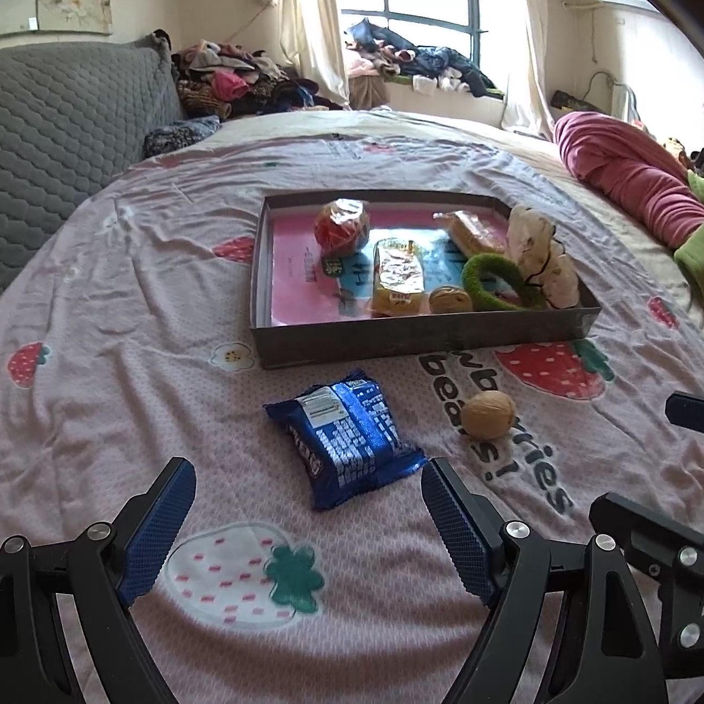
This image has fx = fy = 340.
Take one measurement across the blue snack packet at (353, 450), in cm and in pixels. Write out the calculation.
Real size ≈ 6.5 cm
Edge pixels: (322, 386), (373, 490)
Size in the image = sqrt((373 - 322)^2 + (490 - 386)^2) = 116 px
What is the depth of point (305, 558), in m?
0.146
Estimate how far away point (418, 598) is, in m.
0.126
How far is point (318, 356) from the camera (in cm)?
23.0
